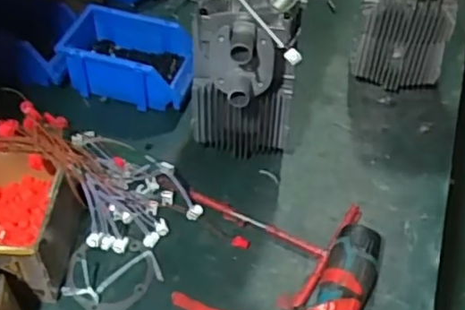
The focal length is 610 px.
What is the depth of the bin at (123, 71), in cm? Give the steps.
Edge pixels: (55, 46), (192, 76)
Real size: about 20.0 cm
Size in pixels = sqrt((192 - 55)^2 + (76 - 46)^2) = 140 px
Depth = focal length * real size / size in pixels = 610 * 20.0 / 140 = 87.1 cm
